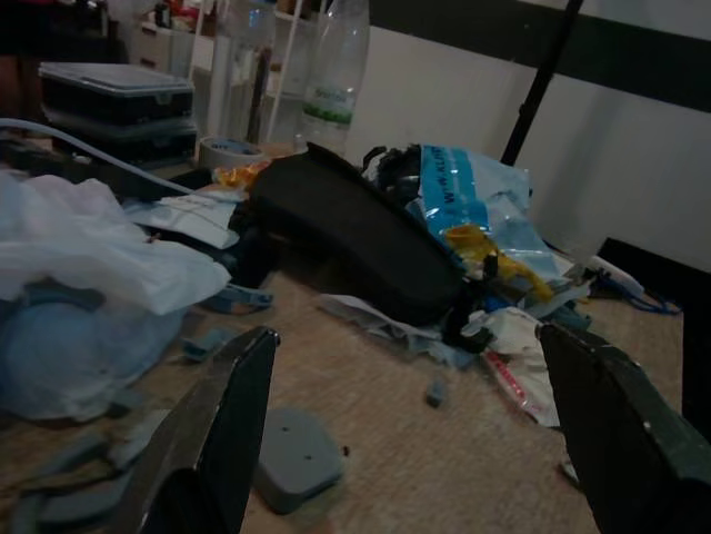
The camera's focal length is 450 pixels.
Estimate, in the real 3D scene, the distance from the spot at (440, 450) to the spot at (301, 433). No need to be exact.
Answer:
about 0.08 meters
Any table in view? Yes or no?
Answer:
yes
